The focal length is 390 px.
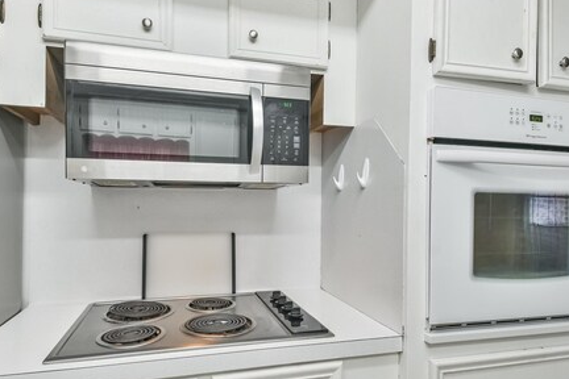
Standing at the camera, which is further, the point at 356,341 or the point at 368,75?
the point at 368,75

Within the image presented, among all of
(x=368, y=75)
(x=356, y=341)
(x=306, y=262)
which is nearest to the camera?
(x=356, y=341)

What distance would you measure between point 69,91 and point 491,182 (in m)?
1.32

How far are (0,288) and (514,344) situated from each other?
5.50 feet

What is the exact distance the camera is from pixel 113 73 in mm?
1209

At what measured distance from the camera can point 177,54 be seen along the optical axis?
129 centimetres

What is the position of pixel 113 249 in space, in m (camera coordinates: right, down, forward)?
(-0.69, 0.24, 1.55)

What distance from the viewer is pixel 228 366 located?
1.05 m

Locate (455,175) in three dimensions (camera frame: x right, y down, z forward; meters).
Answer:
(0.51, -0.04, 1.19)

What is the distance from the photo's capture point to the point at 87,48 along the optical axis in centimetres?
120

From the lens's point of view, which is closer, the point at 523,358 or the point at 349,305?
the point at 523,358

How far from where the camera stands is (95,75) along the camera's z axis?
3.91ft

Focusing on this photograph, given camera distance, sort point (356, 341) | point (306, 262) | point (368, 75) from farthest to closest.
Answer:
point (306, 262), point (368, 75), point (356, 341)

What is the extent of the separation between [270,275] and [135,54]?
1048 millimetres

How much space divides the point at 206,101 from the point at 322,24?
55 centimetres

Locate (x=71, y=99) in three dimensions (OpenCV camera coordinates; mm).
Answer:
(-647, -272, 1171)

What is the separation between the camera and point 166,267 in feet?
5.28

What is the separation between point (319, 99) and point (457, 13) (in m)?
0.53

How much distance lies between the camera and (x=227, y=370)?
3.45 ft

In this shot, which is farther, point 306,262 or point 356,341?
point 306,262

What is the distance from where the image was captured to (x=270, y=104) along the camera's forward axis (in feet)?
4.48

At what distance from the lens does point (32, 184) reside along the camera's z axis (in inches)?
57.4

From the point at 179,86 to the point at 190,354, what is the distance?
0.82 meters
